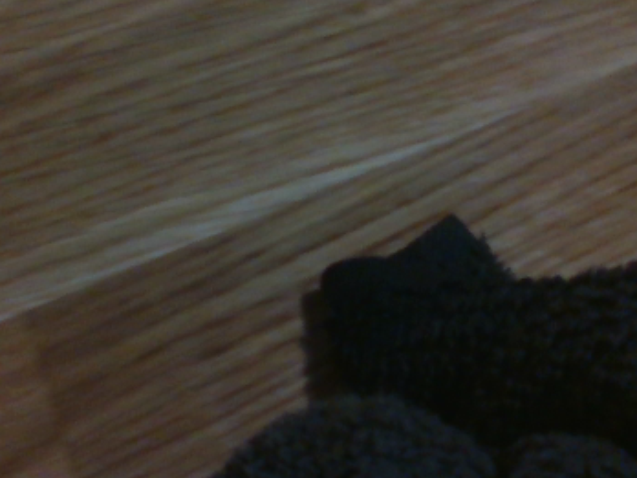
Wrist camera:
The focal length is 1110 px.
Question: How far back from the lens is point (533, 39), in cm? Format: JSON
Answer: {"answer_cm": 17.6}

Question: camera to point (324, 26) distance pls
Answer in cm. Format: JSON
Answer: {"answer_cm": 17.4}

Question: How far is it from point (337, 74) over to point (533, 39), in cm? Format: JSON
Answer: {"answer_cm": 3.2}

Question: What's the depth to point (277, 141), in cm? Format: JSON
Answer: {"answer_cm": 16.7}

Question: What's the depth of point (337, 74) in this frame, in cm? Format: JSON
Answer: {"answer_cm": 17.1}

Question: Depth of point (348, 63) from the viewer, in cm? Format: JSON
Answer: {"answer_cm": 17.2}

